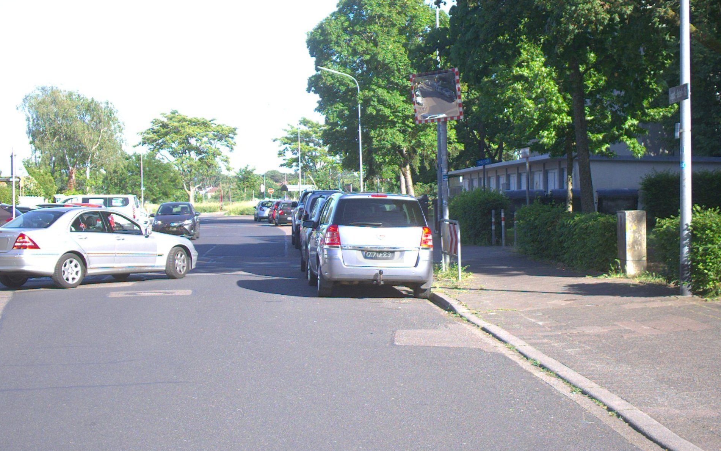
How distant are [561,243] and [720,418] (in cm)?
1741

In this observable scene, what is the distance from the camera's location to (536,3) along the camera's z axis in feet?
83.3

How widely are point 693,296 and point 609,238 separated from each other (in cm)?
629

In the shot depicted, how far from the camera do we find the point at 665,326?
1325cm

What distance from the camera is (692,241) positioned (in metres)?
17.3

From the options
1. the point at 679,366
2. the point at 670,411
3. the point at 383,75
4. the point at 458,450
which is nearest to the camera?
the point at 458,450

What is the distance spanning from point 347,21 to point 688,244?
2346 inches

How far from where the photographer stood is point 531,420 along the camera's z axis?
8.17 m

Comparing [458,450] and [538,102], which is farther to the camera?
[538,102]

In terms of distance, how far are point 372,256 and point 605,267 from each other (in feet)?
13.9

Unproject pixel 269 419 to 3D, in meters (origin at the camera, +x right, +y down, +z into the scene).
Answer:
(-0.58, 1.24, 8.34)

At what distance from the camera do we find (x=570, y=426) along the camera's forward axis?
8102mm

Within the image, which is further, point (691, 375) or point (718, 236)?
point (718, 236)

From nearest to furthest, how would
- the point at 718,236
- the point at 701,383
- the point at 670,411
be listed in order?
the point at 670,411 → the point at 701,383 → the point at 718,236

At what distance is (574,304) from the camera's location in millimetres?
15924

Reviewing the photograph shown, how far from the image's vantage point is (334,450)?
7259 millimetres

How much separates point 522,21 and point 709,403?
60.0ft

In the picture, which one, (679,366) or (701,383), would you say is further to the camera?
(679,366)

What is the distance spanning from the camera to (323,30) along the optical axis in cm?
7754

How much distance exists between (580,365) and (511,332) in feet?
8.99

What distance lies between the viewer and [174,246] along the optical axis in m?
24.7

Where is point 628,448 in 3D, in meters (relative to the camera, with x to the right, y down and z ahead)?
(1.52, 1.25, 7.36)

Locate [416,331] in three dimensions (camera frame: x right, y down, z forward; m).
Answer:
(0.58, 1.08, 13.42)
